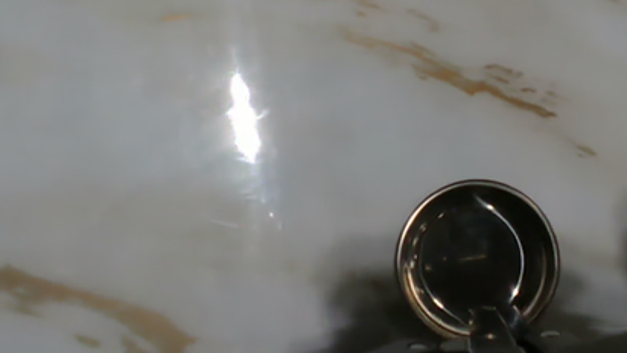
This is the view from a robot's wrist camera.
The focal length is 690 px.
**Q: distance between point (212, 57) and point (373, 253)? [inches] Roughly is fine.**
4

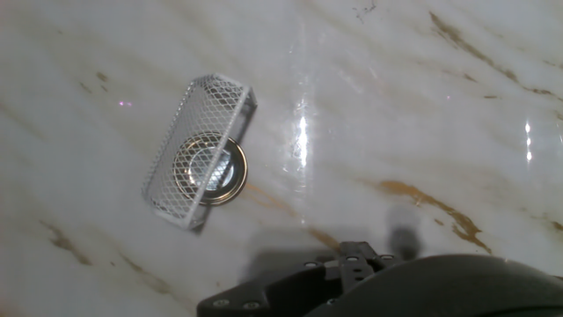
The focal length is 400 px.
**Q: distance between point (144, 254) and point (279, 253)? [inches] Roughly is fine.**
4

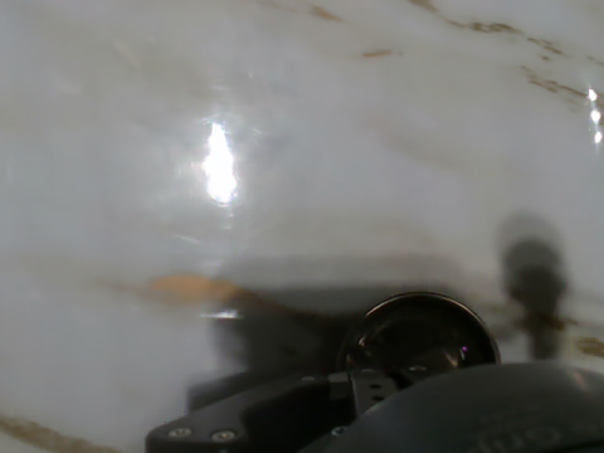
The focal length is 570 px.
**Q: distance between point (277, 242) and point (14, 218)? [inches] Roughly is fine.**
4

